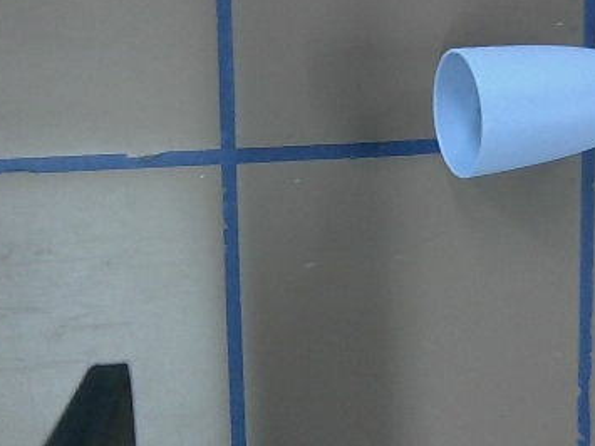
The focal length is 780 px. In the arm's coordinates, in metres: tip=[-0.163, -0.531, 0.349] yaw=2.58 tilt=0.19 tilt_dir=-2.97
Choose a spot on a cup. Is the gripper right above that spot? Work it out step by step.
Cup: at (515, 106)
Spot straight below the gripper: (265, 205)
Error right in the image ~ 0.138 m
Error up in the image ~ 0.061 m
Image right, in the arm's axes = (cos(yaw), sin(yaw)) = (cos(2.58), sin(2.58)) = (-0.846, 0.533)
Image up, in the arm's axes = (-sin(yaw), cos(yaw)) = (-0.533, -0.846)
Move = error right * image right + error up * image up = 0.138 * (-0.846, 0.533) + 0.061 * (-0.533, -0.846) = (-0.149, 0.022) m
Goal = tip + move = (-0.163, -0.531) + (-0.149, 0.022) = (-0.312, -0.509) m
Distance to move = sqrt((-0.149)**2 + 0.022**2) = 0.151 m
Lined up (within 0.02 m)? 0.151 >= 0.02, so no
